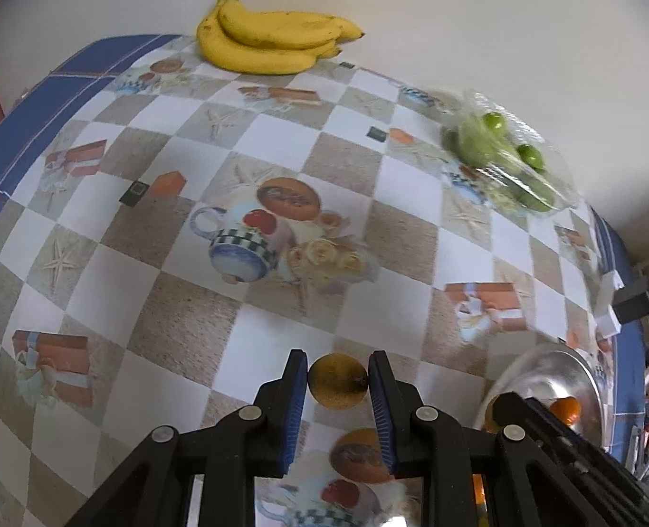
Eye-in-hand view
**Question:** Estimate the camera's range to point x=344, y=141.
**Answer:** 274 millimetres

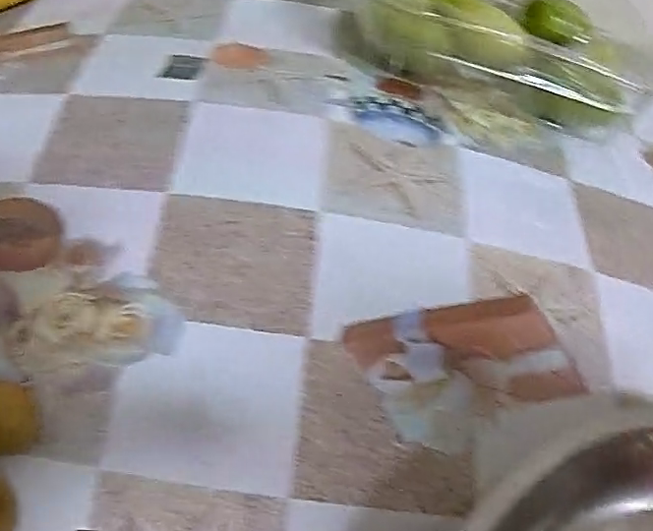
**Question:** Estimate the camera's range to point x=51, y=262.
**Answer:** 229 millimetres

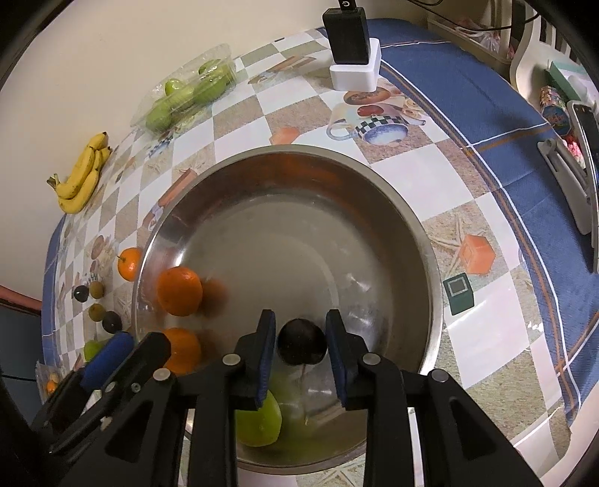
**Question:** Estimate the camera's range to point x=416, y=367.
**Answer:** 99 millimetres

